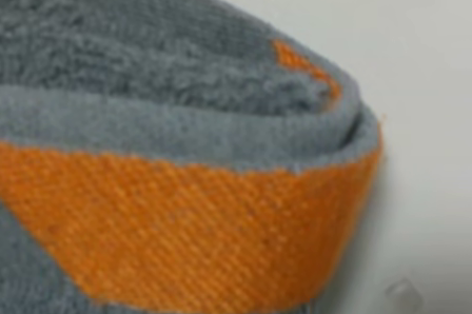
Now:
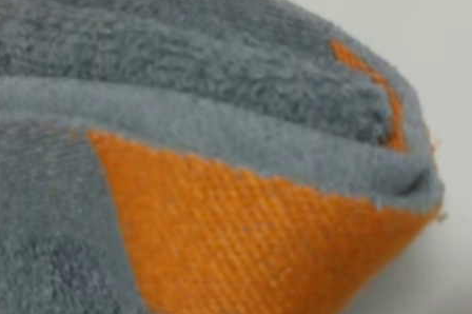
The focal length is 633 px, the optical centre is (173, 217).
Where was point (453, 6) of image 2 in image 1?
out of view
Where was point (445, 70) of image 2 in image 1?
out of view
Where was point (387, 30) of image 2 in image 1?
out of view
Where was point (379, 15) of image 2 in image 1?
out of view
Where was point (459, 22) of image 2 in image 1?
out of view
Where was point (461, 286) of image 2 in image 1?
out of view
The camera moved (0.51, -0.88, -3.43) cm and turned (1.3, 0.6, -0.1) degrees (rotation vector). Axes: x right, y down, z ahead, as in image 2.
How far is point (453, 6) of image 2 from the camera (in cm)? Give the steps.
Same point in image 1: out of view, so can't triangulate
Estimated depth ≈ 13.2 cm
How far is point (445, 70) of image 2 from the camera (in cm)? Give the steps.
Same point in image 1: out of view, so can't triangulate
Estimated depth ≈ 13.5 cm
